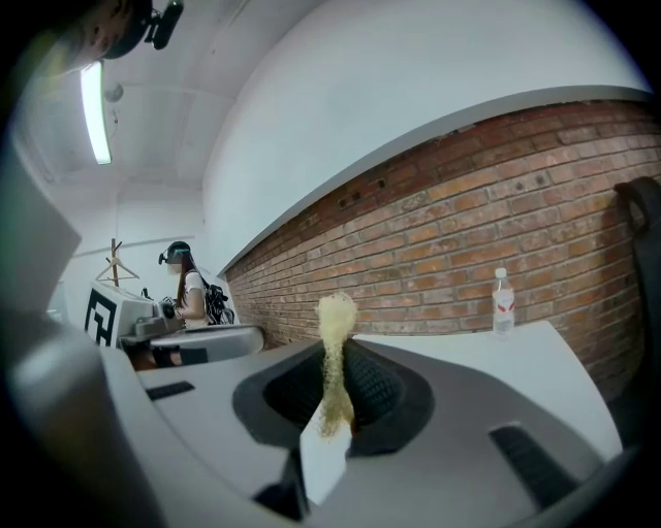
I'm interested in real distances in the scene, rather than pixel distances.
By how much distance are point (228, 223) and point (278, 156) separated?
93.1 centimetres

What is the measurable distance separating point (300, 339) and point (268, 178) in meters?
1.089

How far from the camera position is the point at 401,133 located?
1.154 ft

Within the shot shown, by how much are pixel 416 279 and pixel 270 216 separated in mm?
778

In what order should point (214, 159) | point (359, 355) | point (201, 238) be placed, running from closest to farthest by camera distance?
point (359, 355)
point (214, 159)
point (201, 238)

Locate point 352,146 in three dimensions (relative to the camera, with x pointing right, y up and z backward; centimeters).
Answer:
(5.1, 38.8, -44.9)

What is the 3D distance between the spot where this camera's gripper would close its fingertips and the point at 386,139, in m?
0.524

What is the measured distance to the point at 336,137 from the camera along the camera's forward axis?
47.7 cm

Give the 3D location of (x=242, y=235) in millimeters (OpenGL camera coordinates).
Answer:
(-736, 206, -1079)

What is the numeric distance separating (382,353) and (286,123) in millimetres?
982

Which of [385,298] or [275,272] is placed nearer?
[385,298]

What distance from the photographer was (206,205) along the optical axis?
1904 millimetres

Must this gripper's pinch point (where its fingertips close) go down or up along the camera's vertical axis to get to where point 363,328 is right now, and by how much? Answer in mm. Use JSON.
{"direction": "down", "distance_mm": 267}

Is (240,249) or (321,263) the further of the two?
(240,249)

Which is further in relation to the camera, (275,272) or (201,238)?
(201,238)

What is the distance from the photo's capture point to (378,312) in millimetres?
646

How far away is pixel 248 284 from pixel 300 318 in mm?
852

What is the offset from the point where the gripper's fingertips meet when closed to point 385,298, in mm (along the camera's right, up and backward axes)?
(207, -98, -511)

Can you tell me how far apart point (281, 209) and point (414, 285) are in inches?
27.04

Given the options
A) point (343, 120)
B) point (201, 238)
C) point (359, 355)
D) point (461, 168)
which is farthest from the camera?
point (201, 238)

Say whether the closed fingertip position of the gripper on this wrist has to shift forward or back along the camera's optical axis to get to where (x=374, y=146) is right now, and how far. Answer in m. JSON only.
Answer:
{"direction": "forward", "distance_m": 0.301}

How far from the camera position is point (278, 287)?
111.2cm

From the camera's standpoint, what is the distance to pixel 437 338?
485 millimetres

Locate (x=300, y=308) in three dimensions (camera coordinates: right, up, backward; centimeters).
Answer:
(-24.7, -30.9, -98.5)

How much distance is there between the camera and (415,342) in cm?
51.4

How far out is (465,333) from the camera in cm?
43.7

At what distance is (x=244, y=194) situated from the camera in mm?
976
